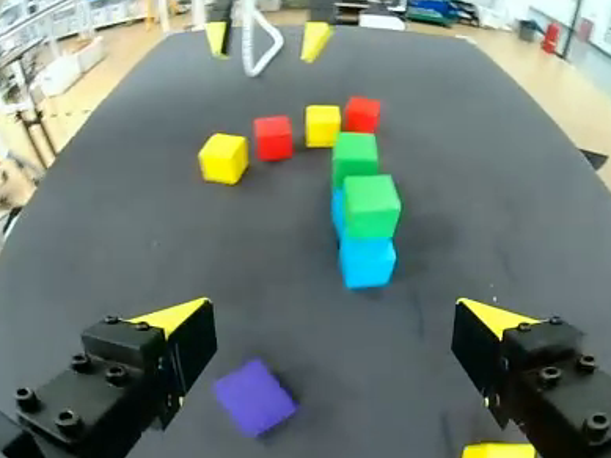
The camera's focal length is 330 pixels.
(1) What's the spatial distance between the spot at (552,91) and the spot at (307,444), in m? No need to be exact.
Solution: I'd say 3.16 m.
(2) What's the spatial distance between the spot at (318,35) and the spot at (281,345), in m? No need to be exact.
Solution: I'd say 0.25 m.
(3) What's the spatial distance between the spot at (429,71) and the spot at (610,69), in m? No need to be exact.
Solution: I'd say 4.00 m.
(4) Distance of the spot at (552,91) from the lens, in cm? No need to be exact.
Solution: Approximately 211 cm.
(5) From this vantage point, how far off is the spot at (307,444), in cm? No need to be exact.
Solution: That's 16 cm.
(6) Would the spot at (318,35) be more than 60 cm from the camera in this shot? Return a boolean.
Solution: false
